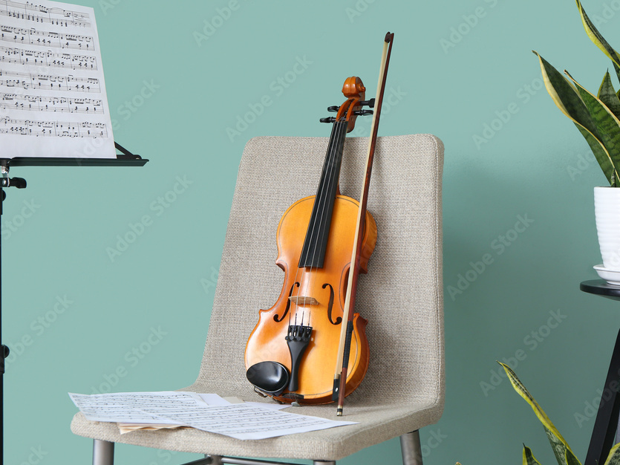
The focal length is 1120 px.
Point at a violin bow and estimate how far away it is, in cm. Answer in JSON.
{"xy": [356, 243], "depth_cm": 202.1}
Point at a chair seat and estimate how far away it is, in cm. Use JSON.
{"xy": [285, 445], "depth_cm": 176.1}
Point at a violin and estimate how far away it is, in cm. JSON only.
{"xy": [316, 284], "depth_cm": 206.7}
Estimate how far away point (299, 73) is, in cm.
261.4
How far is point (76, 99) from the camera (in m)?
2.18
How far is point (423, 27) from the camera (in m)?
2.48
